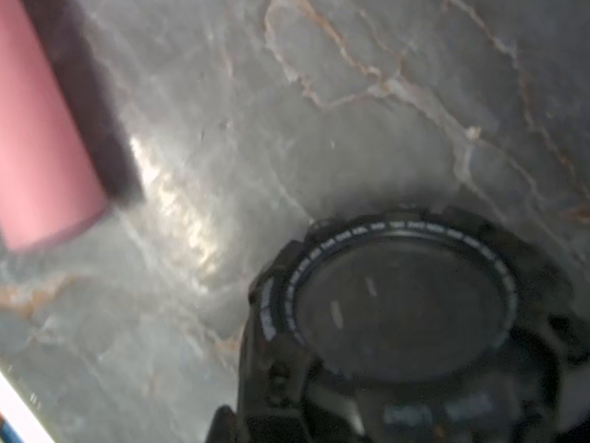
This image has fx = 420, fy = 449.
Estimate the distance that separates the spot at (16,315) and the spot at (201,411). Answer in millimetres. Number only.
63
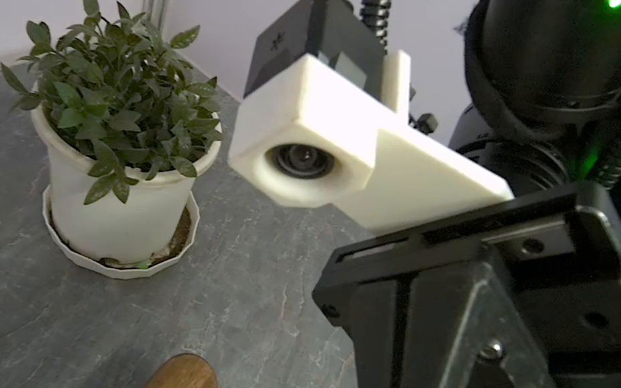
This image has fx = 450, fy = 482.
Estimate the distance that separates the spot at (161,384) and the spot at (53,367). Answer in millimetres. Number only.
125
